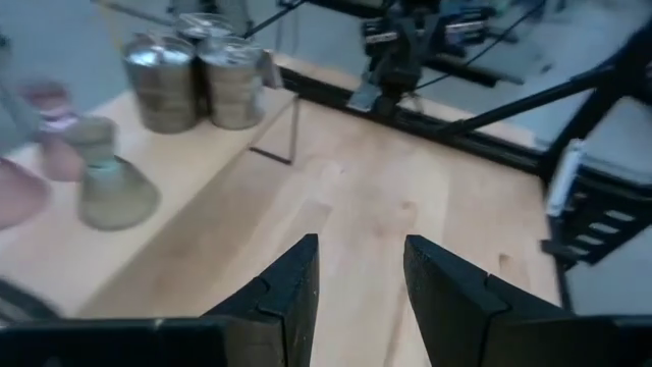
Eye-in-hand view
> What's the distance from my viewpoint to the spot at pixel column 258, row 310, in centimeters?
About 6.1 centimeters
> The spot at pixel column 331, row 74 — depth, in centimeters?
About 88.4 centimeters
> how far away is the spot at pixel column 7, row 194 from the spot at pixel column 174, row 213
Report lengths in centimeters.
About 13.5 centimeters
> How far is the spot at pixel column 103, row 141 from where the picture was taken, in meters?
About 0.267 meters
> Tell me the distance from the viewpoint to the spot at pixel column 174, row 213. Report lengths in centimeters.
About 33.3 centimeters
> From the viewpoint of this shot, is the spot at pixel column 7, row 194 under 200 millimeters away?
No
